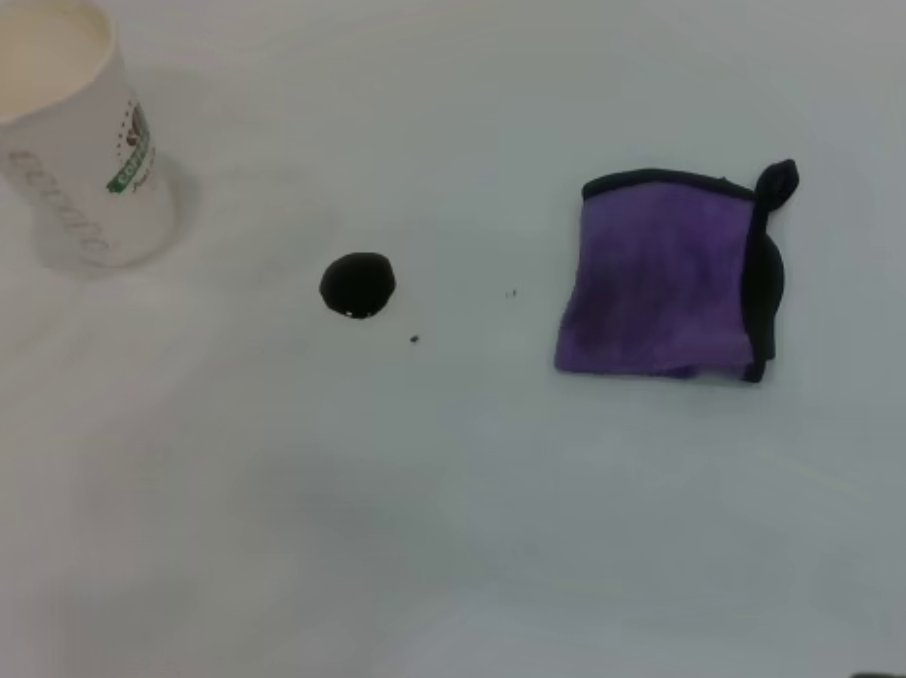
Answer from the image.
Question: If the picture were rotated 90 degrees to the right, would the cup sit below or above the glossy stain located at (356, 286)?
Answer: Above

Question: Tapping the cup on its right edge sends it which way, away from the centre or toward the centre of the image?
Answer: Away from the centre

Question: Scrolling through this picture from its upper end, which of the cup or the glossy stain do you come across first?
Answer: The cup

Question: If the items were numbered upward starting from the bottom of the picture, which of the cup or the glossy stain gets the larger number?
Answer: The cup

